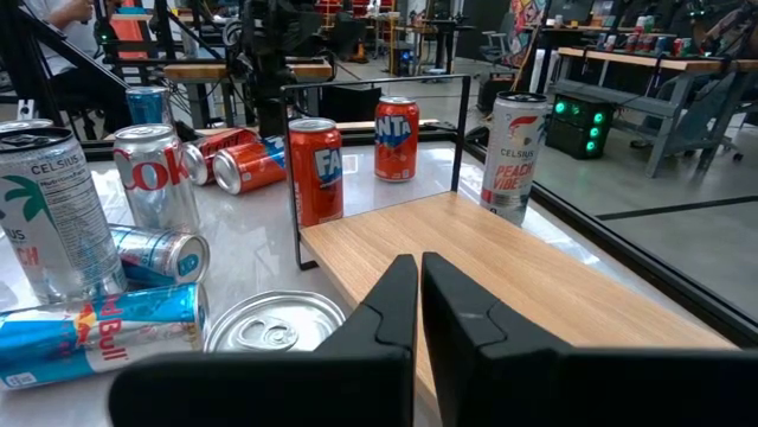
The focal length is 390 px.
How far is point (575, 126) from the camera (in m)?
3.485
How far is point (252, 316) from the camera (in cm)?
32.8
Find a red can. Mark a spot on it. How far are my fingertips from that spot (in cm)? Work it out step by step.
Where the fingertips would meet: pixel (415, 280), depth: about 10.9 cm
Red can: pixel (396, 134), depth: about 57.0 cm
Forward = object depth - fingertip depth = 57.0 - 10.9 = 46.1 cm
Right of the fingertips: about 1.6 cm
Down from the fingertips: about -13.5 cm
Total distance = sqrt(forward^2 + right^2 + down^2) = sqrt(46.1^2 + 1.6^2 + (-13.5)^2) = 48.1 cm
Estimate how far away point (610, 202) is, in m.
2.709
